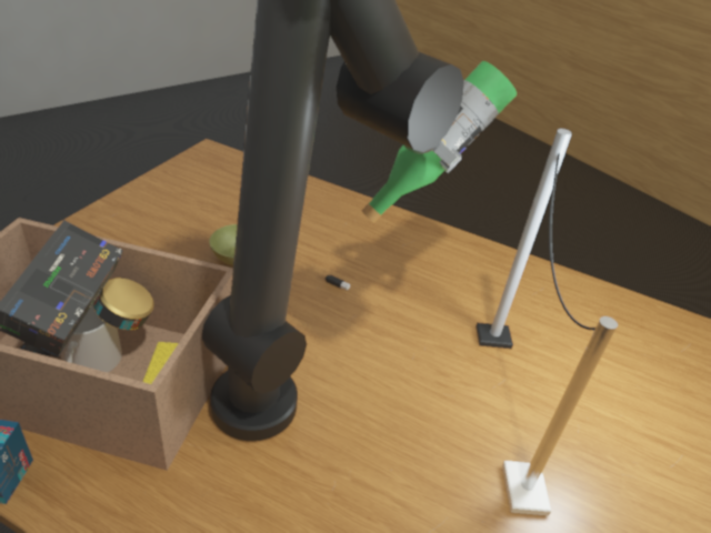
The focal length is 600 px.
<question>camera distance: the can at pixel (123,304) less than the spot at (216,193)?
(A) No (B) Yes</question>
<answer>B</answer>
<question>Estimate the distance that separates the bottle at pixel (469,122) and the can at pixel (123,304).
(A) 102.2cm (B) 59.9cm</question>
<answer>B</answer>
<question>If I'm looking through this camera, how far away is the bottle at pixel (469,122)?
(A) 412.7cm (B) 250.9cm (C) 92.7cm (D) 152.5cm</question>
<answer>C</answer>
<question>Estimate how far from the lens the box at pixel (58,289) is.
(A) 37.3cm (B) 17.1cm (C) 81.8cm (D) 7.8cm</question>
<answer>C</answer>
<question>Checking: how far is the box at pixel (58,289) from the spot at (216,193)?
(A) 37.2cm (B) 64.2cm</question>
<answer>B</answer>
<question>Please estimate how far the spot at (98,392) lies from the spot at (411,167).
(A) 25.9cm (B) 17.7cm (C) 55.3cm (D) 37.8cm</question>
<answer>C</answer>
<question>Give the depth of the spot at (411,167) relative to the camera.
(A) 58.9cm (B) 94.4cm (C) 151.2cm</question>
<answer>B</answer>
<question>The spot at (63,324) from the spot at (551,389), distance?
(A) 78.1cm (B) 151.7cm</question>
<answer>A</answer>
